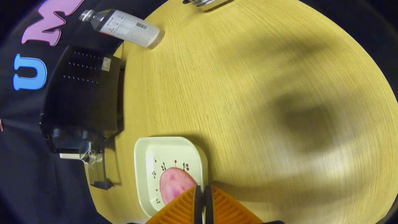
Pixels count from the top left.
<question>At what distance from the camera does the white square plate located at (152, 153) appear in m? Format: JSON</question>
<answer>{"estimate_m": 0.230}</answer>
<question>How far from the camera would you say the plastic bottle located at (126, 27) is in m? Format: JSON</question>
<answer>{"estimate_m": 0.246}</answer>
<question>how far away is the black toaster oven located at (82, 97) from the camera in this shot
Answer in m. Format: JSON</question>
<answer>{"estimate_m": 0.260}</answer>
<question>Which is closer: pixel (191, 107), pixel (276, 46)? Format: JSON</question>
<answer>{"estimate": "pixel (276, 46)"}</answer>
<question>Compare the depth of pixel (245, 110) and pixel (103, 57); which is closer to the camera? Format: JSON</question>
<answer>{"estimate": "pixel (245, 110)"}</answer>
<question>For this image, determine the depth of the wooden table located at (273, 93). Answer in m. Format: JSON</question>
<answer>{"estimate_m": 0.143}</answer>
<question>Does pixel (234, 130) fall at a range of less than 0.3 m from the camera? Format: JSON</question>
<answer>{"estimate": true}</answer>
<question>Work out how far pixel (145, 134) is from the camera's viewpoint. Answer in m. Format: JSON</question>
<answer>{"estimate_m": 0.292}</answer>
